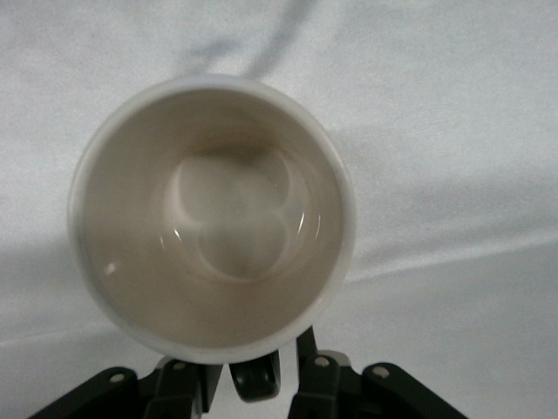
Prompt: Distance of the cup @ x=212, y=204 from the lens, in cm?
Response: About 19.3 centimeters.

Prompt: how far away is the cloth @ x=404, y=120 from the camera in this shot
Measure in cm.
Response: About 19.7 centimeters.

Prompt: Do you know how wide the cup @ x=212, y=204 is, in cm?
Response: About 13.2 centimeters.

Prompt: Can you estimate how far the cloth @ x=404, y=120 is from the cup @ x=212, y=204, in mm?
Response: About 122 millimeters.

